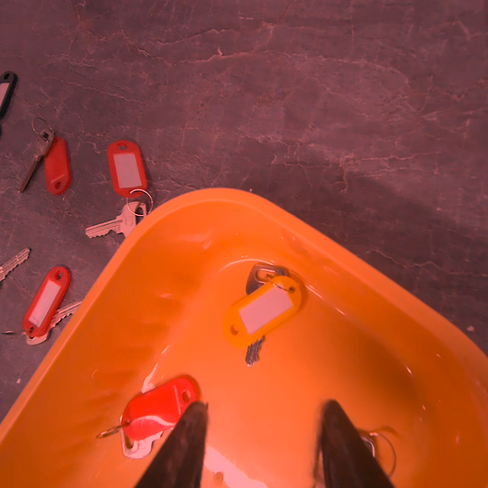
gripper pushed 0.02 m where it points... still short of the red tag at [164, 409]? Yes.
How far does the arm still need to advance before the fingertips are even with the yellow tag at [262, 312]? The yellow tag at [262, 312] is 0.068 m ahead.
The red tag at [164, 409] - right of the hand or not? No.
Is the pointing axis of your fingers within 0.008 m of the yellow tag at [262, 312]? No.
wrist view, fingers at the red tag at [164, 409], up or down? Camera frame says down.
